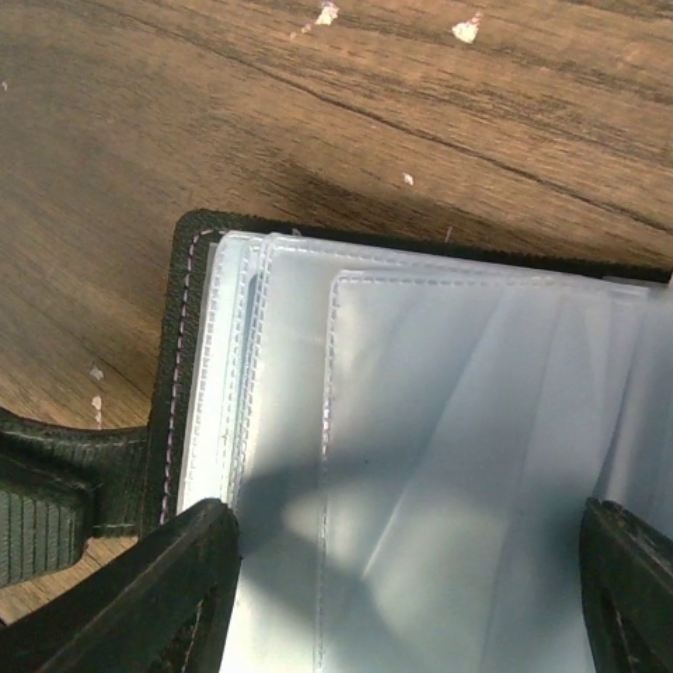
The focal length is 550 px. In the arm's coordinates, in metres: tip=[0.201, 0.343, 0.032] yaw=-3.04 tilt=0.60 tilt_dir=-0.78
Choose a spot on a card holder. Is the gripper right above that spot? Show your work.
Card holder: pixel (476, 389)
Going straight down, the gripper lands at: (408, 533)
Offset right in the image ≈ 0.012 m
Offset up in the image ≈ 0.026 m
Image right, in the arm's axes = (cos(yaw), sin(yaw)) = (cos(-3.04), sin(-3.04)) = (-0.995, -0.101)
Image up, in the arm's axes = (-sin(yaw), cos(yaw)) = (0.101, -0.995)
Move = offset right * image right + offset up * image up = 0.012 * (-0.995, -0.101) + 0.026 * (0.101, -0.995) = (-0.009, -0.027) m
New position = tip + move = (0.201, 0.343) + (-0.009, -0.027) = (0.192, 0.316) m
Length of the move = sqrt((-0.009)^2 + (-0.027)^2) = 0.028 m
Lined up (within 0.02 m)? 0.028 >= 0.02, so no
